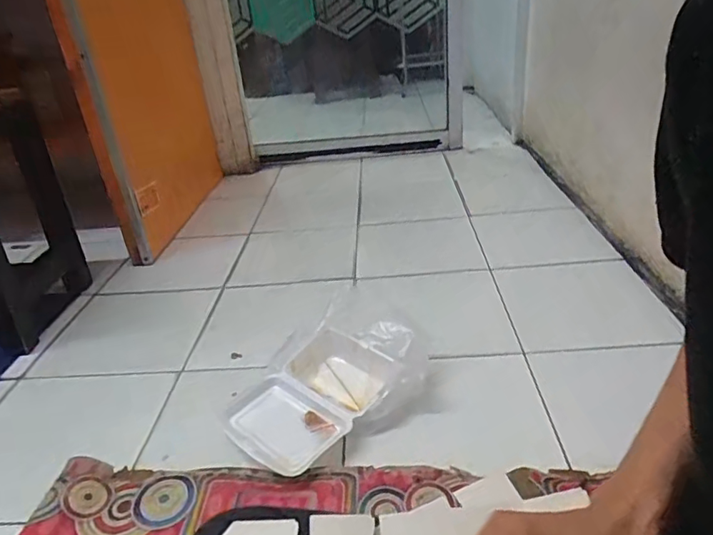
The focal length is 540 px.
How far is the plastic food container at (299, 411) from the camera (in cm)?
80.7
